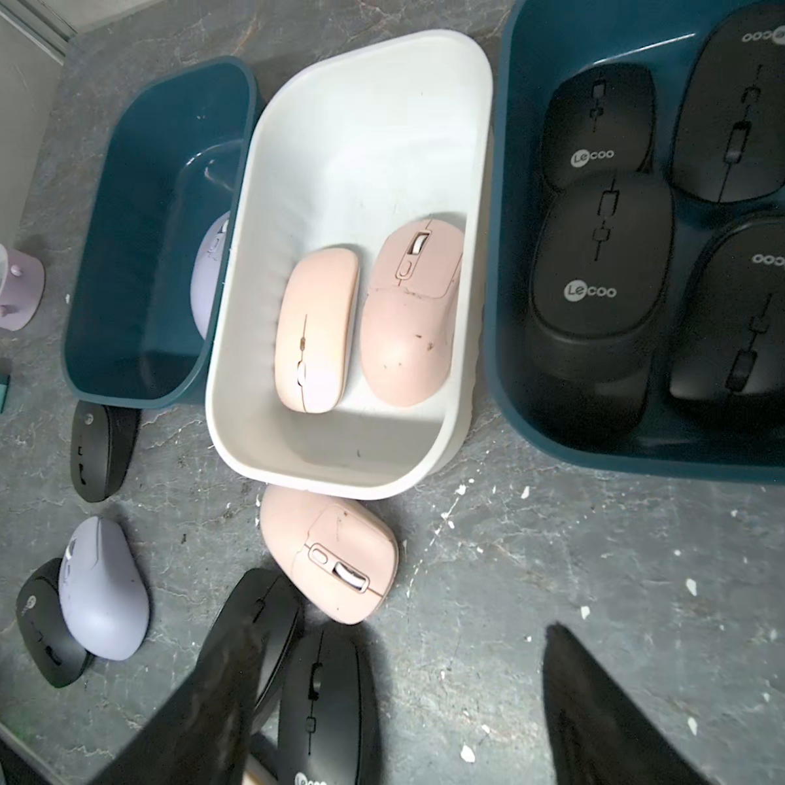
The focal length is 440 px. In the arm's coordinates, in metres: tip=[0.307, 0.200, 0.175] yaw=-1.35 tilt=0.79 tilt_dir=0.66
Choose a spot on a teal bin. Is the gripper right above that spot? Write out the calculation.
Teal bin: at (134, 350)
Spot straight below the gripper: (528, 561)
Error right in the picture ≈ -0.321 m
Error up in the picture ≈ 0.149 m
Picture right, in the arm's axes = (cos(yaw), sin(yaw)) = (cos(-1.35), sin(-1.35)) = (0.219, -0.976)
Picture up, in the arm's axes = (-sin(yaw), cos(yaw)) = (0.976, 0.219)
Move = error right × picture right + error up × picture up = -0.321 × (0.219, -0.976) + 0.149 × (0.976, 0.219) = (0.075, 0.346) m
New position = tip + move = (0.307, 0.200) + (0.075, 0.346) = (0.382, 0.546) m
Distance to move = √(0.075² + 0.346²) = 0.354 m
Lined up (within 0.02 m)? 0.354 ≥ 0.02, so no
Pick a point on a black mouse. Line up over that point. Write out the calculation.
Black mouse: at (766, 67)
Spot straight below the gripper: (528, 561)
Error right in the picture ≈ 0.128 m
Error up in the picture ≈ 0.212 m
Picture right, in the arm's axes = (cos(yaw), sin(yaw)) = (cos(-1.35), sin(-1.35)) = (0.219, -0.976)
Picture up, in the arm's axes = (-sin(yaw), cos(yaw)) = (0.976, 0.219)
Move = error right × picture right + error up × picture up = 0.128 × (0.219, -0.976) + 0.212 × (0.976, 0.219) = (0.235, -0.079) m
New position = tip + move = (0.307, 0.200) + (0.235, -0.079) = (0.542, 0.121) m
Distance to move = √(0.235² + (-0.079)²) = 0.248 m
Lined up already (within 0.02 m)? 0.248 ≥ 0.02, so no
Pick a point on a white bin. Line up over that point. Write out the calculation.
White bin: at (369, 148)
Spot straight below the gripper: (528, 561)
Error right in the picture ≈ -0.089 m
Error up in the picture ≈ 0.256 m
Picture right, in the arm's axes = (cos(yaw), sin(yaw)) = (cos(-1.35), sin(-1.35)) = (0.219, -0.976)
Picture up, in the arm's axes = (-sin(yaw), cos(yaw)) = (0.976, 0.219)
Move = error right × picture right + error up × picture up = -0.089 × (0.219, -0.976) + 0.256 × (0.976, 0.219) = (0.230, 0.143) m
New position = tip + move = (0.307, 0.200) + (0.230, 0.143) = (0.537, 0.343) m
Distance to move = √(0.230² + 0.143²) = 0.271 m
Lined up already (within 0.02 m)? 0.271 ≥ 0.02, so no
